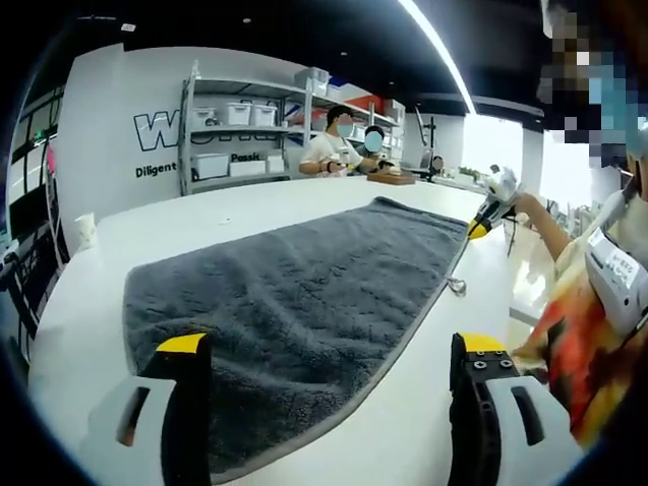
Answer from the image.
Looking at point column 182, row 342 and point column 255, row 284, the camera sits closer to point column 182, row 342.
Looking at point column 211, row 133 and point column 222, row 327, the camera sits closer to point column 222, row 327.
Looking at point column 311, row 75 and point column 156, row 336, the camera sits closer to point column 156, row 336.
